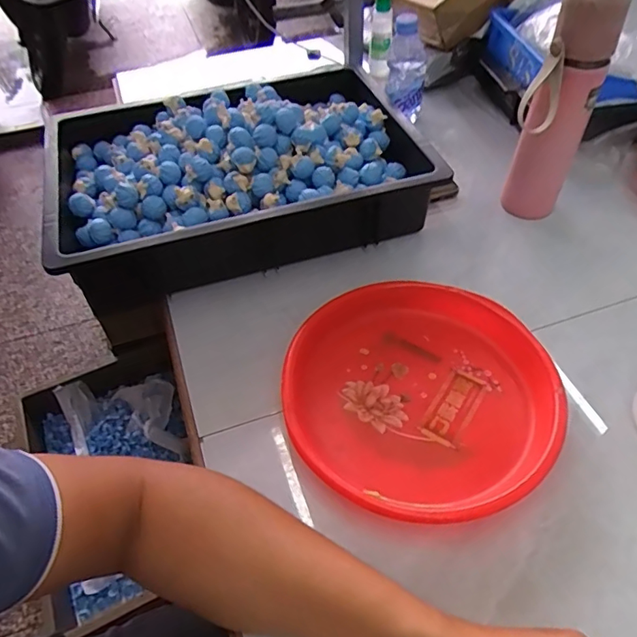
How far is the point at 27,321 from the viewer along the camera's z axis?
150.0 cm

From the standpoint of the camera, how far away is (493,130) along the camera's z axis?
0.792m

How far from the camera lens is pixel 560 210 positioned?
67.9 centimetres

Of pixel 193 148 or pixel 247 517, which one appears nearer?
pixel 247 517

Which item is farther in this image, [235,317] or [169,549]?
[235,317]

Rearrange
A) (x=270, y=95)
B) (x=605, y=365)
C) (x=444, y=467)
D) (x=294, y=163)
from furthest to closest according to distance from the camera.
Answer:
1. (x=270, y=95)
2. (x=294, y=163)
3. (x=605, y=365)
4. (x=444, y=467)

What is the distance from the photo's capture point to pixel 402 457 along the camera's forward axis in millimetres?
464

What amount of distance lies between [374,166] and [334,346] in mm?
247

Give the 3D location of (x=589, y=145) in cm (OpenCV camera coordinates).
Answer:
(38.4, -24.5, 72.6)

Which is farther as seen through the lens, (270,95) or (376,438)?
(270,95)

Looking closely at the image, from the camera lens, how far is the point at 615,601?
0.387m

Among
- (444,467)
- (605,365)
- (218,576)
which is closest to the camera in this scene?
(218,576)

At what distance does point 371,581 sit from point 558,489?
0.195 metres

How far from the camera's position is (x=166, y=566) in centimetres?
36.6

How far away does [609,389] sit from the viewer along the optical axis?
19.78 inches

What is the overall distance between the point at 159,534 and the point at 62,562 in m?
0.067

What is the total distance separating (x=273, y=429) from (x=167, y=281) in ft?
0.714

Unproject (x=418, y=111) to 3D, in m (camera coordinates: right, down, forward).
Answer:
(0.158, -0.327, 0.812)

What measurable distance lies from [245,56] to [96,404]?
886mm

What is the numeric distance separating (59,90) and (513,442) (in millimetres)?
2538

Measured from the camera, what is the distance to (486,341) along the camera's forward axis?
0.520m

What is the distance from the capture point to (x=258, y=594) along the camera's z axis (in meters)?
0.360

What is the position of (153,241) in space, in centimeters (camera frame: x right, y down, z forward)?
(-16.7, -7.8, 51.9)
